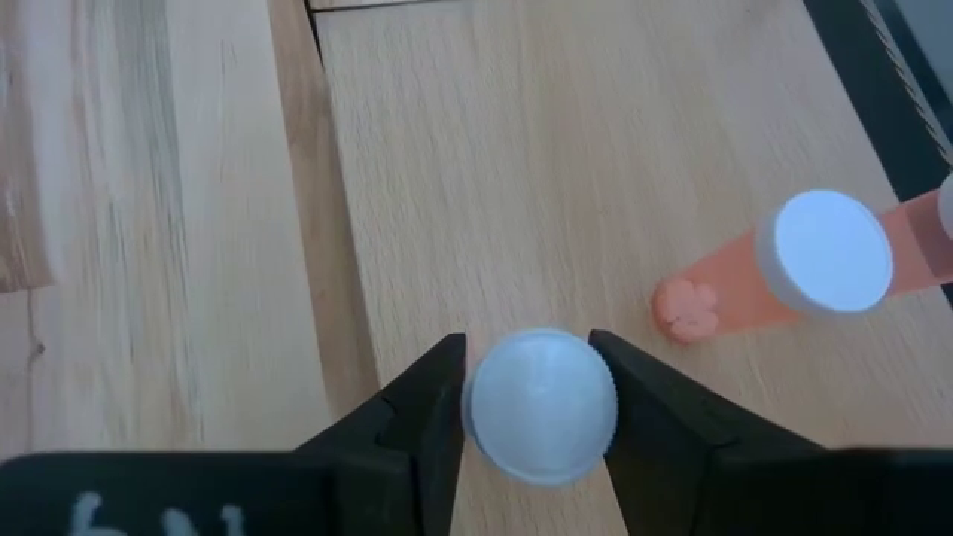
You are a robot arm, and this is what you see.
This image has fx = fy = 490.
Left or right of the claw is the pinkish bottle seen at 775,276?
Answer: Right
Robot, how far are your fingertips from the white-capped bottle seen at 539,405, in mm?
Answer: About 31 mm
